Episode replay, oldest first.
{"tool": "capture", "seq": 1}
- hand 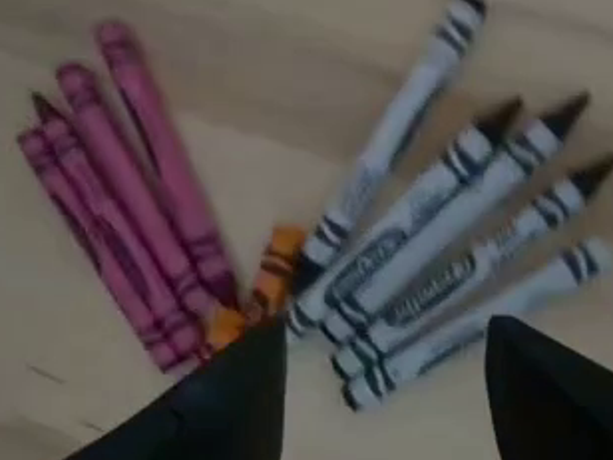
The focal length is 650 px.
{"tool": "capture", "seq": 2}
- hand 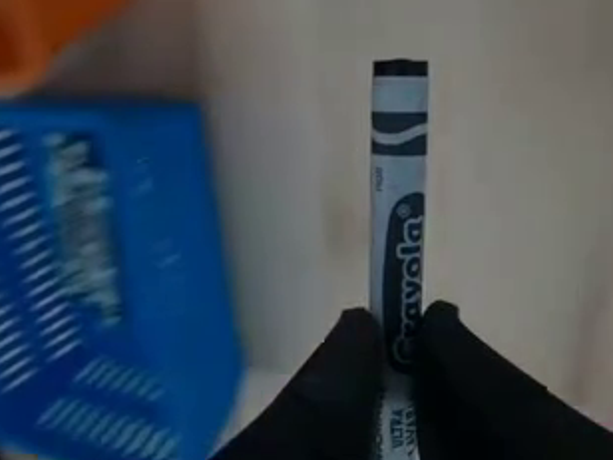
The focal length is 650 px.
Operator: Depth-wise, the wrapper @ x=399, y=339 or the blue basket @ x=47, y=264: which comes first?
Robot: The wrapper
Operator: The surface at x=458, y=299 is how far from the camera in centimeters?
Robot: 21.8 centimetres
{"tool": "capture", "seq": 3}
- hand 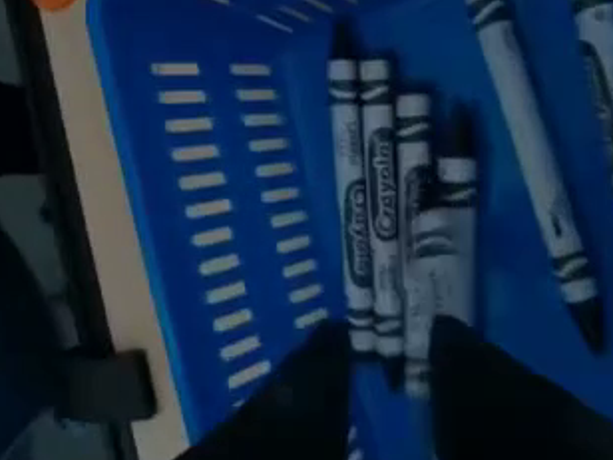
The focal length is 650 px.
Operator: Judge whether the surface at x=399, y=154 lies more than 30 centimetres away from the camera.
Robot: No
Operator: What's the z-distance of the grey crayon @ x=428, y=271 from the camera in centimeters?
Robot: 16.3 centimetres
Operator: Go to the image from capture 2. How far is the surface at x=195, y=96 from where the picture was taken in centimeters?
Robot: 22.8 centimetres
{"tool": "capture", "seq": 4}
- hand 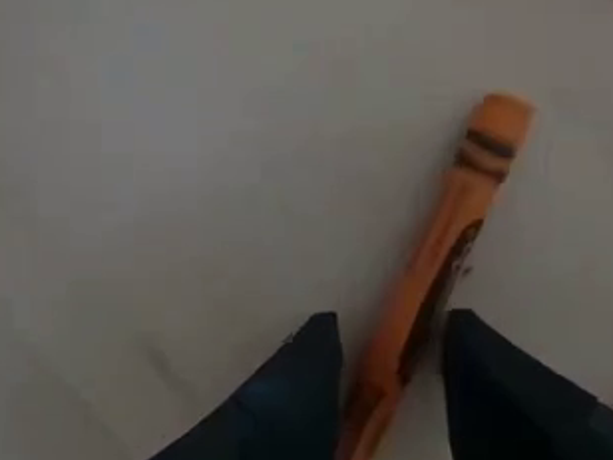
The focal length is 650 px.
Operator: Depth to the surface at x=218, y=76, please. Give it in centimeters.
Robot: 9.8 centimetres
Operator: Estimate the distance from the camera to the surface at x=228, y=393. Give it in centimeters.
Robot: 10.2 centimetres
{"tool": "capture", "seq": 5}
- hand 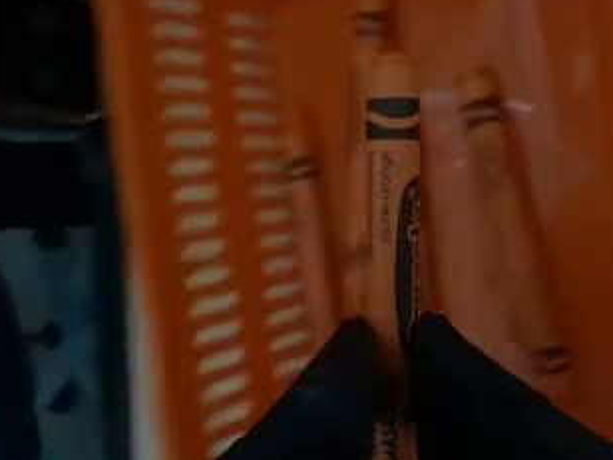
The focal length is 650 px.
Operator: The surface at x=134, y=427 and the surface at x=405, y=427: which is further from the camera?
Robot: The surface at x=134, y=427
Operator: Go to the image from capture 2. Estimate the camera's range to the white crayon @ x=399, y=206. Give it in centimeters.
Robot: 9.6 centimetres
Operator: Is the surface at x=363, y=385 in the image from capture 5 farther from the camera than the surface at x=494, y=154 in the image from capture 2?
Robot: No
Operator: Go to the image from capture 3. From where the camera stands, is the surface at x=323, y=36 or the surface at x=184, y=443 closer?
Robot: The surface at x=323, y=36
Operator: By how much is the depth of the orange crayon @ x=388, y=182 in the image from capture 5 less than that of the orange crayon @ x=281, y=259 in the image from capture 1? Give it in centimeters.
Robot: 8.5 centimetres
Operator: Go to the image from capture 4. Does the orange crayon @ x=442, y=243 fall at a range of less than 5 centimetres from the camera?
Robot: No
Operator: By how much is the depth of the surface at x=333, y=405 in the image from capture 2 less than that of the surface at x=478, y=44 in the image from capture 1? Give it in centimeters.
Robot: 9.9 centimetres
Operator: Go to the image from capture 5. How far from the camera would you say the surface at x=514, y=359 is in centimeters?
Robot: 16.0 centimetres
